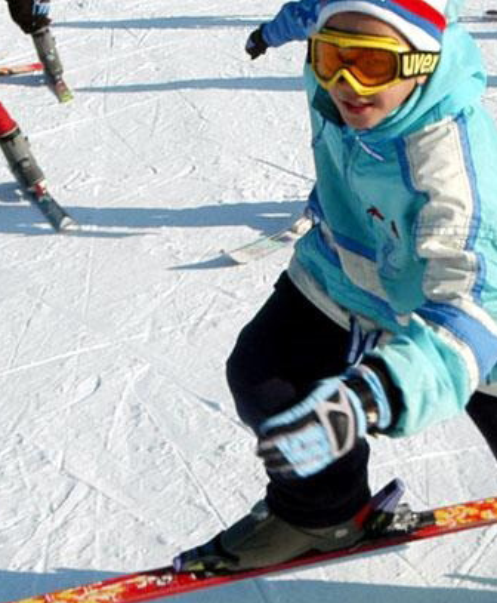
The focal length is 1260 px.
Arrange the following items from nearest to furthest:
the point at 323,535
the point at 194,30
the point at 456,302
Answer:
the point at 456,302
the point at 323,535
the point at 194,30

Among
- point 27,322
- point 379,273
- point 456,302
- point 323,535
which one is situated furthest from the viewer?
point 27,322

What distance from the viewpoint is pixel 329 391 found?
1941 mm

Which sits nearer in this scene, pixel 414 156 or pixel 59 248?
pixel 414 156

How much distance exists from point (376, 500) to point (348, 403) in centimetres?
130

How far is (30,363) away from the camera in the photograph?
4424mm

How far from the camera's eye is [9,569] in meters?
3.30

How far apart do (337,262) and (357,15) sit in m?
0.61

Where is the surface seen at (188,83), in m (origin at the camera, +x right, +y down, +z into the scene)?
(-0.37, -1.35, 7.78)

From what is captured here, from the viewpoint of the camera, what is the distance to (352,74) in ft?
7.09

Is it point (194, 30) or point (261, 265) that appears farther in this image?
point (194, 30)

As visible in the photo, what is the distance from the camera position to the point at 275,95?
739cm

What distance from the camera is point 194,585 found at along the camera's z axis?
3.04 m

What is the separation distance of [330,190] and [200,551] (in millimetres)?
1018

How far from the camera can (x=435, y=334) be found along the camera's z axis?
2.07 metres

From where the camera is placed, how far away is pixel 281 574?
312 cm

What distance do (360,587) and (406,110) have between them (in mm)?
1349

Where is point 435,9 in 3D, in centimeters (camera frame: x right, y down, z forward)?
(33, -52, 221)

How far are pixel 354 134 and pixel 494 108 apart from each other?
4.81 m

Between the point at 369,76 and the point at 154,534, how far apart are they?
5.41ft

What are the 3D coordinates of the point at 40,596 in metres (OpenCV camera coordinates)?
(-0.50, 0.71, 3.13)

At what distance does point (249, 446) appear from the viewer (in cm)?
376

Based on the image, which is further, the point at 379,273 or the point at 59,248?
the point at 59,248
